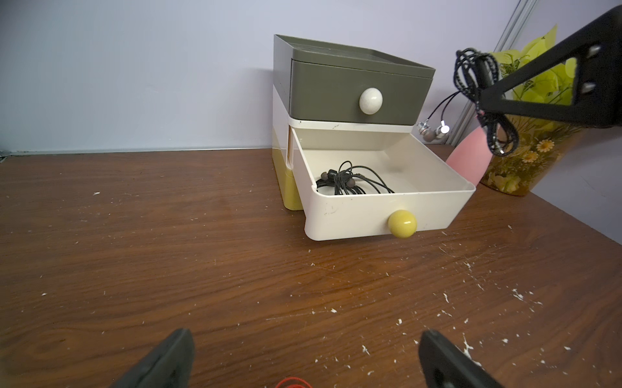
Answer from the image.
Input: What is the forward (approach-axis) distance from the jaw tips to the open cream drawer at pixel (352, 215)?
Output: 13.9 centimeters
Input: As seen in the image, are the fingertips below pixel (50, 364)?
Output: no
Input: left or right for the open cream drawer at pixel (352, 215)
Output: right
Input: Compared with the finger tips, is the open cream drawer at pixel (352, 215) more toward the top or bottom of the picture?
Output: top
